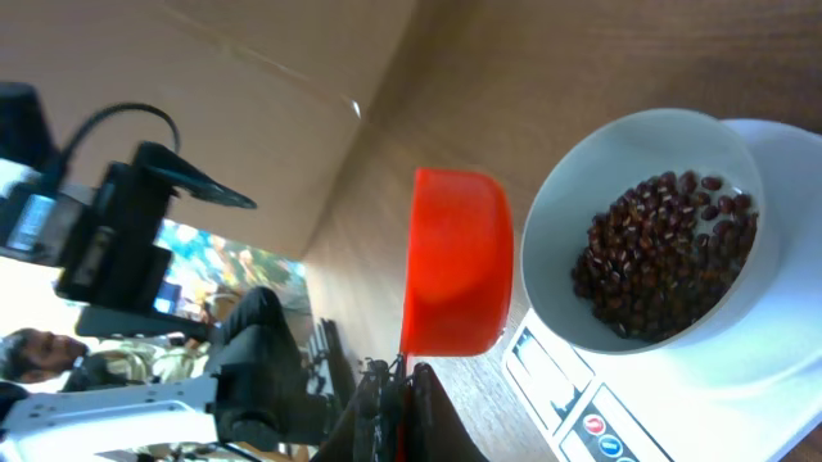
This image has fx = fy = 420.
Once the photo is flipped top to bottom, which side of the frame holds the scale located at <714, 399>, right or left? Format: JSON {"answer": "right"}
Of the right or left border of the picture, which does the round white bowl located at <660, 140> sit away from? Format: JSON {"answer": "left"}
